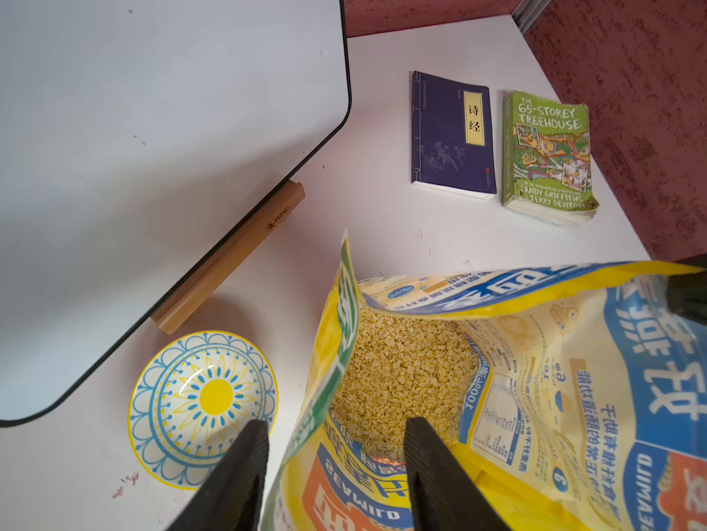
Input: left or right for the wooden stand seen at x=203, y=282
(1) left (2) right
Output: (1)
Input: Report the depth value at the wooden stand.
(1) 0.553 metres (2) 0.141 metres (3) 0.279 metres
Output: (3)
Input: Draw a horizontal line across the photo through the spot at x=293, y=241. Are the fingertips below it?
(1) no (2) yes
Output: (2)
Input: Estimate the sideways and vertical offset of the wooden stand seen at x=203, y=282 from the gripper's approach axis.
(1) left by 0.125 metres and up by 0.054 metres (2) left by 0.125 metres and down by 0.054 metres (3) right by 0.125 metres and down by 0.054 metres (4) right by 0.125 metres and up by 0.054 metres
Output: (2)
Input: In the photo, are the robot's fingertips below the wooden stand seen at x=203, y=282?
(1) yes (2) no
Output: (1)
